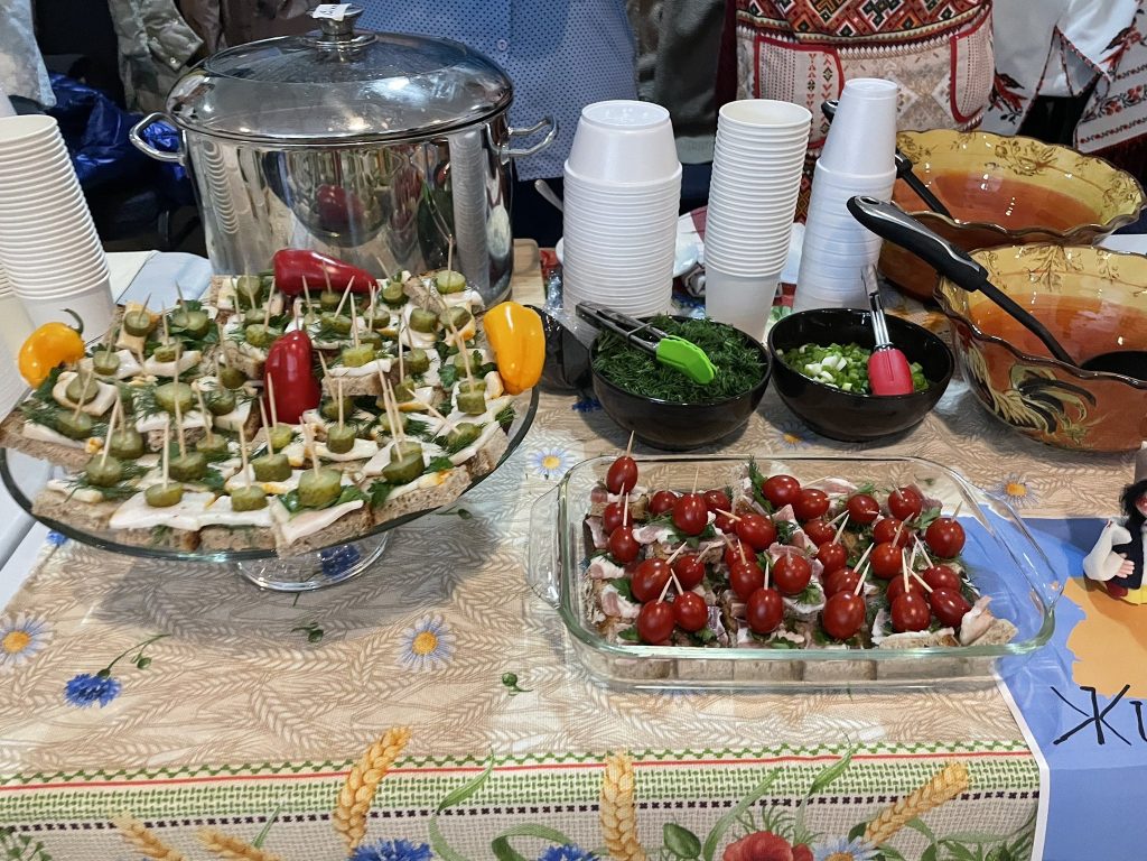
Between the black ceramic bowl near (847, 404) and the surface at (710, 629), the nearer to the camera turns out to be the surface at (710, 629).
The camera is separated from the glass baking dish near (794, 667) by 0.835 m.
The distance from the glass baking dish near (794, 667) to the stainless steel pot near (351, 151) is 0.593 m.
